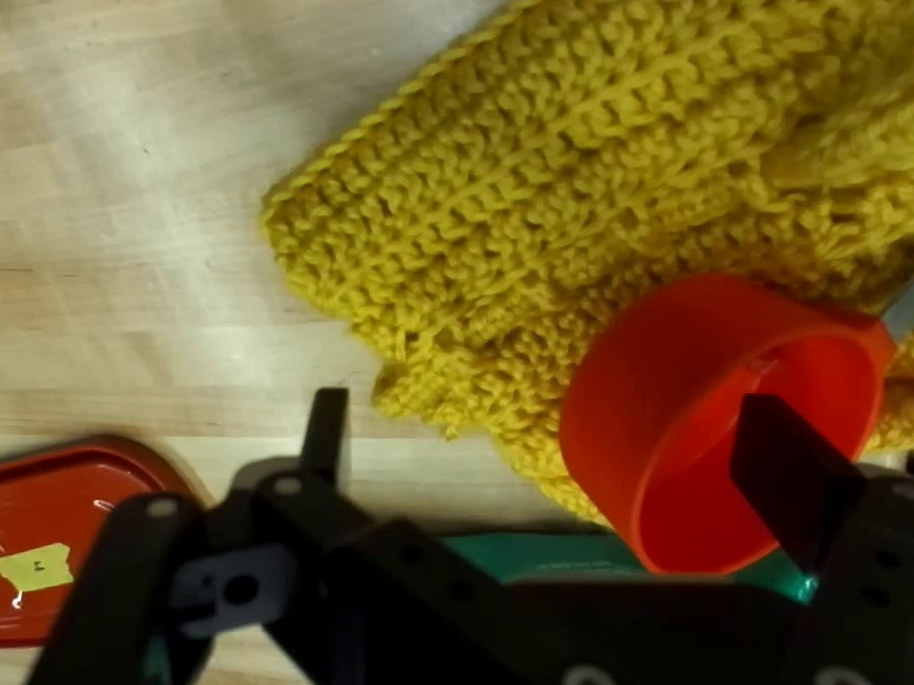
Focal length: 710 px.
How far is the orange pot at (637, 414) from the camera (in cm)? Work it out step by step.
Physical size ~ 6.8 cm
Opposite edges: (613, 525), (810, 303)
Apparent size = sqrt((810 - 613)**2 + (525 - 303)**2) = 297 px
Distance = focal length * physical size / apparent size = 710 * 6.8 / 297 = 16.3 cm
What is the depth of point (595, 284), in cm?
18.7
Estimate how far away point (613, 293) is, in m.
0.185
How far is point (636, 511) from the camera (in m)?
0.156
